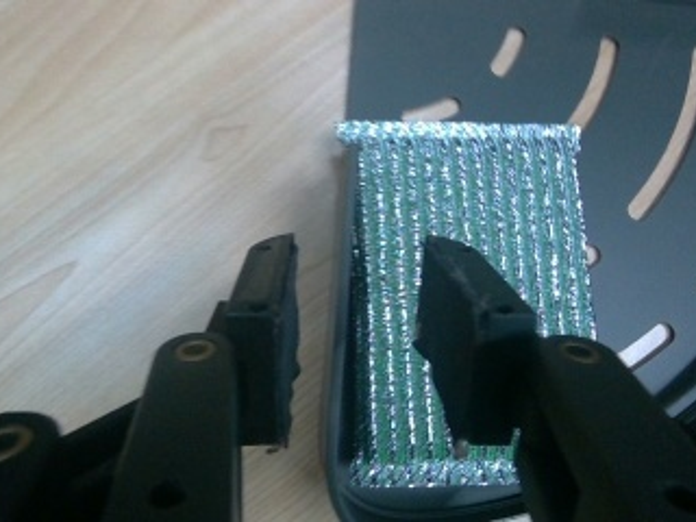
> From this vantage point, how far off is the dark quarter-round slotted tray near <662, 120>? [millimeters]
The distance between the camera and the dark quarter-round slotted tray near <662, 120> comes out to 205 mm.
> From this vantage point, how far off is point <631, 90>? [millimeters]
The estimated depth of point <631, 90> from the camera is 207 mm.
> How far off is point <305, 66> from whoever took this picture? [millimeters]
In camera coordinates, point <305, 66> has a depth of 195 mm.
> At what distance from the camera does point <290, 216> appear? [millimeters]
Point <290, 216> sits 183 mm from the camera.
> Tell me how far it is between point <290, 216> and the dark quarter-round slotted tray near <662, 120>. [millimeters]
As the crow flies, point <290, 216> to the dark quarter-round slotted tray near <662, 120> is 161 mm.
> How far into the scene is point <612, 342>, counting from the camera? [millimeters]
The distance from the camera to point <612, 342> is 186 mm.
